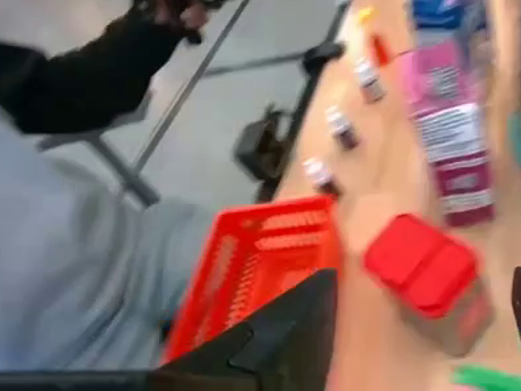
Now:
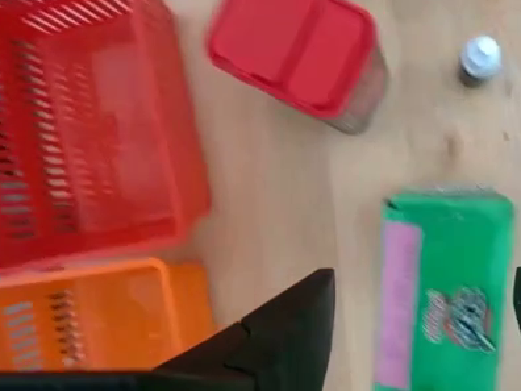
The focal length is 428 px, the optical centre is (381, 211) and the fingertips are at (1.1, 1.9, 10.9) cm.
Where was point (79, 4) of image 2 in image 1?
[293, 236]
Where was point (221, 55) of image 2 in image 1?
[370, 267]
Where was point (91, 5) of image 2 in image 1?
[299, 238]
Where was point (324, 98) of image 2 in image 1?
[433, 302]
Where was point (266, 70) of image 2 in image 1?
[396, 278]
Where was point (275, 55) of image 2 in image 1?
[404, 270]
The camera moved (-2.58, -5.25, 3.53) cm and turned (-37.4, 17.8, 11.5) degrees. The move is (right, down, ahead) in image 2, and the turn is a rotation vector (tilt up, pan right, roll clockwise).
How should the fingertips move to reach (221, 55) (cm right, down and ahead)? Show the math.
Match in image 1: (370, 267)
Lens distortion: small
With the camera's turn undone = (370, 267) rotated by (37.4, -17.8, -11.5) degrees = (196, -24)
Shift in y = -24 - 55 = -79 px
Pixels from centre = -24 - 211 = -235 px
Depth = (focal length * move down - pixels from centre * move ahead) / shift = (428 * (-5.25) - (-235) * 3.53) / (-79) = (-2247 - (-829.55)) / (-79) = -1417.45 / (-79) = 17.9 cm
Right of the camera = (x - centre x) * depth / focal length = (221 - 381) * 17.9 / 428 = -6.7 cm
Down from the camera = (y - centre y) * depth / focal length = (55 - 211) * 17.9 / 428 = -6.5 cm
From the fingertips = (right, down, depth) - fingertips = (-6.7, -6.5, 17.9) - (1.1, 1.9, 10.9) = (-7.8, -8.4, 7.0) cm
Between the fingers? no
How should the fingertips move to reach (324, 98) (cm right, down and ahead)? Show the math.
Match in image 1: (433, 302)
Lens distortion: small
With the camera's turn undone = (433, 302) rotated by (37.4, -17.8, -11.5) degrees = (281, 8)
Shift in y = 8 - 98 = -90 px
Pixels from centre = 8 - 211 = -203 px
Depth = (focal length * move down - pixels from centre * move ahead) / shift = (428 * (-5.25) - (-203) * 3.53) / (-90) = (-2247 - (-716.59)) / (-90) = -1530.41 / (-90) = 17.0 cm
Right of the camera = (x - centre x) * depth / focal length = (324 - 381) * 17.0 / 428 = -2.3 cm
Down from the camera = (y - centre y) * depth / focal length = (98 - 211) * 17.0 / 428 = -4.5 cm
From the fingertips = (right, down, depth) - fingertips = (-2.3, -4.5, 17.0) - (1.1, 1.9, 10.9) = (-3.4, -6.4, 6.1) cm
Between the fingers? no
